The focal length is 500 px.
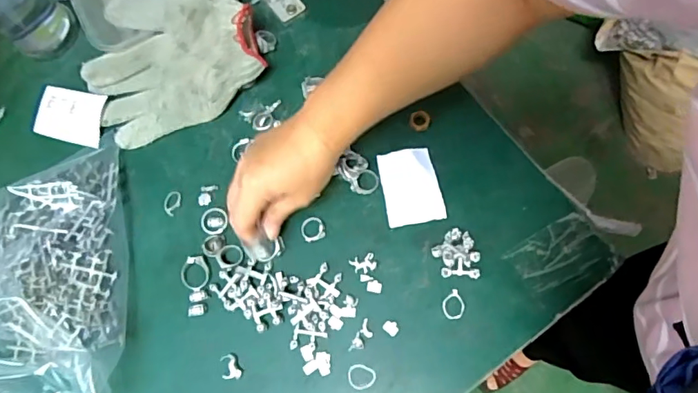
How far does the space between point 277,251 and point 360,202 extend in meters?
0.089

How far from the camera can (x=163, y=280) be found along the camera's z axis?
47.2cm

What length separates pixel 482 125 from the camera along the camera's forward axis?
18.85 inches

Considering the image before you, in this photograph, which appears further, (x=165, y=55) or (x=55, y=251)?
(x=165, y=55)

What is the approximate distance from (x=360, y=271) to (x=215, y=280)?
13.1cm

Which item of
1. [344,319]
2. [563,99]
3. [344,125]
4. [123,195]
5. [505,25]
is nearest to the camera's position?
[505,25]

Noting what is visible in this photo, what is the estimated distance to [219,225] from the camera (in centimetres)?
47.4

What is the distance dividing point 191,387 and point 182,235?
136mm

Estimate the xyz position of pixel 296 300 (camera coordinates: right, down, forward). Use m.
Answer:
(-0.045, 0.091, 0.440)

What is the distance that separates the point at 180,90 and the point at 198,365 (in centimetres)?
27.1

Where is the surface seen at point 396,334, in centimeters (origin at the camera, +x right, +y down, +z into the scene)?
(4.2, 12.0, 43.5)

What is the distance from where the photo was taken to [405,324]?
1.435ft

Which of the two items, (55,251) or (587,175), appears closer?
(55,251)

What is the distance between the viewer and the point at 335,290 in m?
0.447

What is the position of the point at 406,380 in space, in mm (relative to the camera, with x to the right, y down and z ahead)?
(49, 156, 424)

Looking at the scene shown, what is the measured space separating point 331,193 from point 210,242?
0.397 feet

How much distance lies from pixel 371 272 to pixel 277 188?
118 mm

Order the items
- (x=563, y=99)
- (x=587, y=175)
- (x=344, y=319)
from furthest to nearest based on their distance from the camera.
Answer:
(x=563, y=99)
(x=587, y=175)
(x=344, y=319)

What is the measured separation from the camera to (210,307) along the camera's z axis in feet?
1.496

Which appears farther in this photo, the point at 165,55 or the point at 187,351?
the point at 165,55

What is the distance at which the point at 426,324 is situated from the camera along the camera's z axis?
0.437m

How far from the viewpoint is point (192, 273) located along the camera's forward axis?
463 mm

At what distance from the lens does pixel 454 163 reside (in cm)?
47.6
